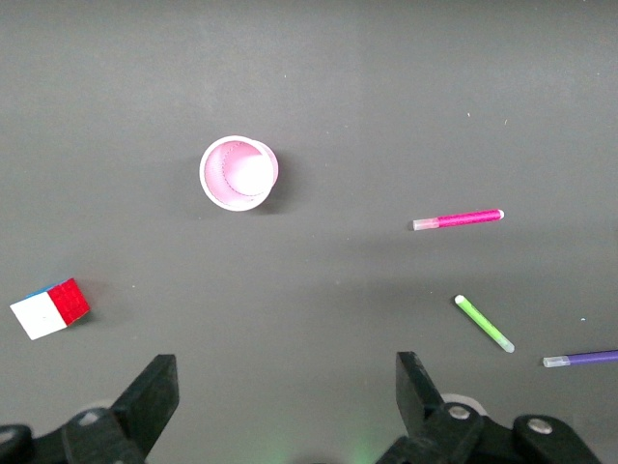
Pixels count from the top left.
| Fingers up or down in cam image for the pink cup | up |
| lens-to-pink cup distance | 54 cm |
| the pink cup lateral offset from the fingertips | left 10 cm |
